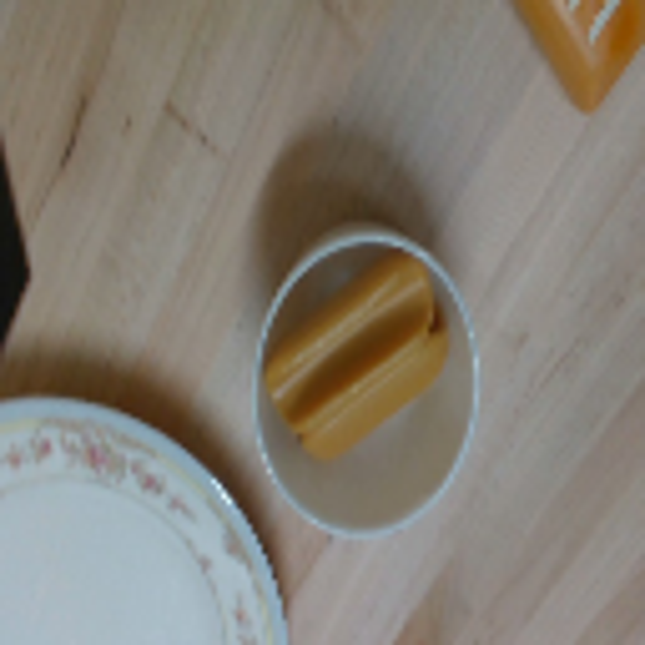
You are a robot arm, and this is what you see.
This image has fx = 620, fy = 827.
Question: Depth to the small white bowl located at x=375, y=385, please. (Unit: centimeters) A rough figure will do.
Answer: 29

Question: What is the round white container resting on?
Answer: A wooden surface

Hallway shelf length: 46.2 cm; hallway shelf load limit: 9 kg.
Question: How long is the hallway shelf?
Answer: The hallway shelf is 46.2 cm long.

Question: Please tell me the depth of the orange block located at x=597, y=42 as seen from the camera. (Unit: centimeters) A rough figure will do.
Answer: 28

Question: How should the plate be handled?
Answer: Hold it gently by the rim and keep it level, as it may be breakable.

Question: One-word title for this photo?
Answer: Tableware

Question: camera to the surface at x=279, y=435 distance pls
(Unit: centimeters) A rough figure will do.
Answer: 30

